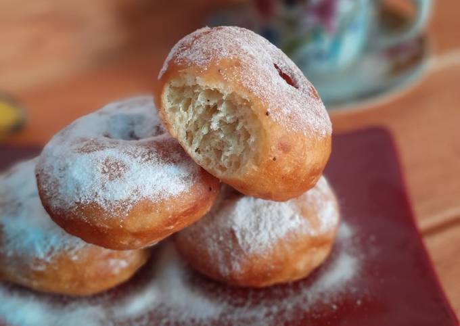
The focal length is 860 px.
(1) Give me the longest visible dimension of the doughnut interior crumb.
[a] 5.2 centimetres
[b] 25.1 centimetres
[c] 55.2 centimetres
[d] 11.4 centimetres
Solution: [a] 5.2 centimetres
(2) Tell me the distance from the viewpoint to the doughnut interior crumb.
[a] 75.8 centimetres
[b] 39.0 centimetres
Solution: [b] 39.0 centimetres
